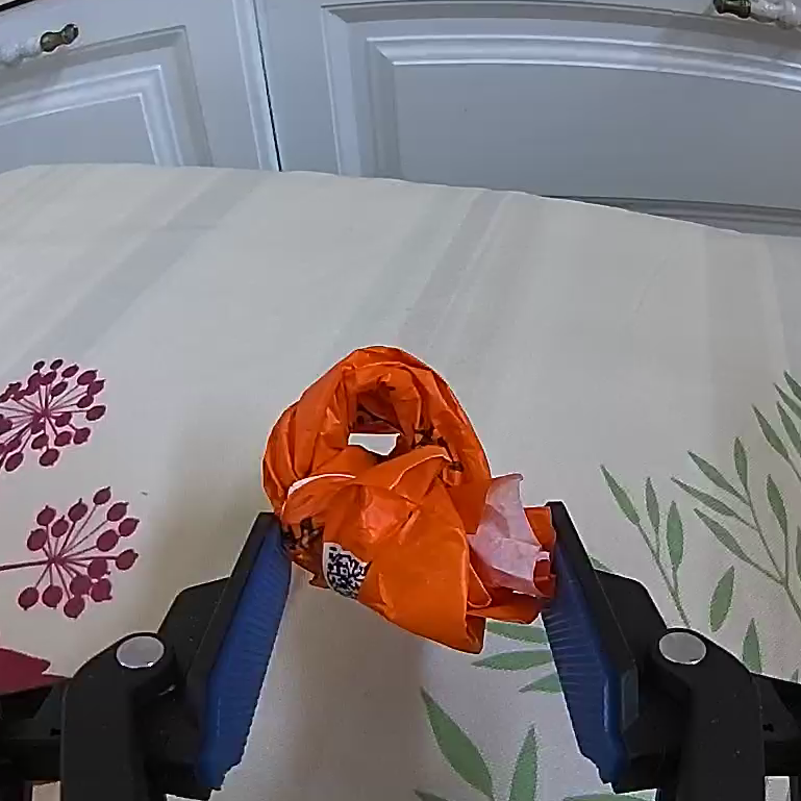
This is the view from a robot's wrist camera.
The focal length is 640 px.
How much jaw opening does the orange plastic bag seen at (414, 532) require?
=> 5 cm
